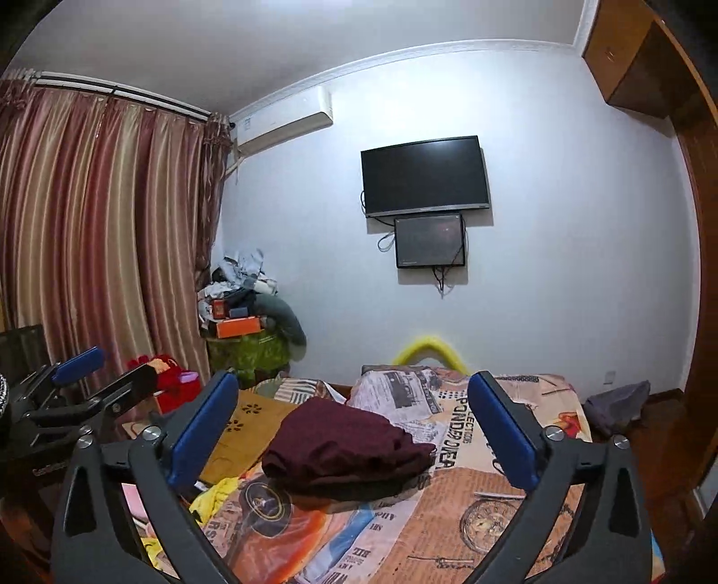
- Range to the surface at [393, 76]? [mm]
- approximately 1457mm
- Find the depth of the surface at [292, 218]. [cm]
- approximately 189.9cm
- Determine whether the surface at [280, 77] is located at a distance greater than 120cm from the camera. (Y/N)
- Y
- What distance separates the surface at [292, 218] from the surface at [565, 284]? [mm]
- approximately 1840mm
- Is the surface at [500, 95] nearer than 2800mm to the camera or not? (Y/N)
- Y
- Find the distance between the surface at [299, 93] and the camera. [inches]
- approximately 62.5in
